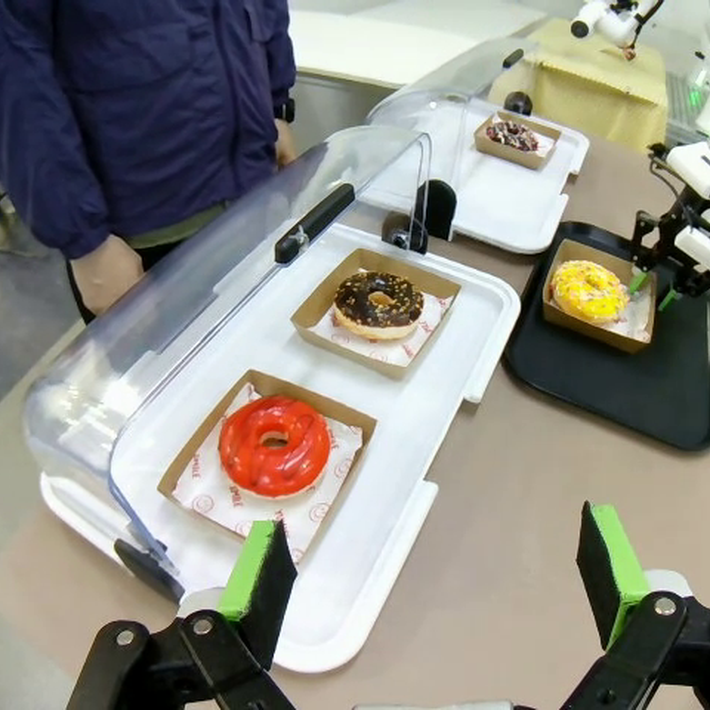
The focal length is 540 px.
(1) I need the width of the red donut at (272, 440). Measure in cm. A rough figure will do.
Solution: 9
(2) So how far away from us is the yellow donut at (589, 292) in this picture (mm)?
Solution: 587
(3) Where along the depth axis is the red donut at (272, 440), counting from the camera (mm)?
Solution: 430
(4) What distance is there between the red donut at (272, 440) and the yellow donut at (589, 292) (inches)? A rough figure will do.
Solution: 15
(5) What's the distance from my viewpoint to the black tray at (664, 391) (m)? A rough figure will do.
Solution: 0.55
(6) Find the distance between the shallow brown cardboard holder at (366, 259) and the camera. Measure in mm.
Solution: 604
